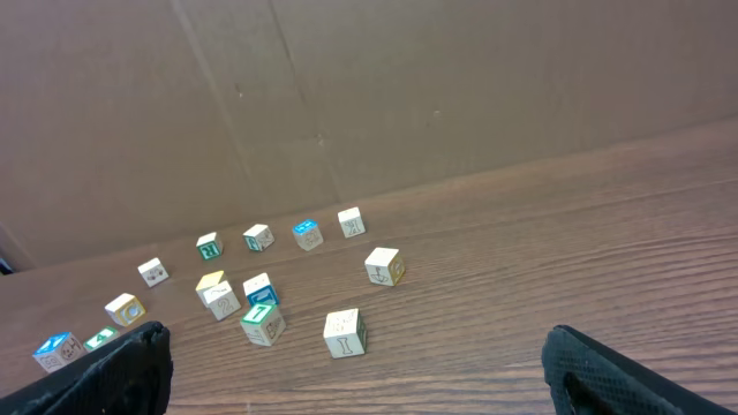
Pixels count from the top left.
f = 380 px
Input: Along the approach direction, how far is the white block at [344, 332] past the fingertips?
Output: Approximately 0.179 m
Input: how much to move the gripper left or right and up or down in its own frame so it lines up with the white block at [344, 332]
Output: Left: 0.020 m, down: 0.165 m
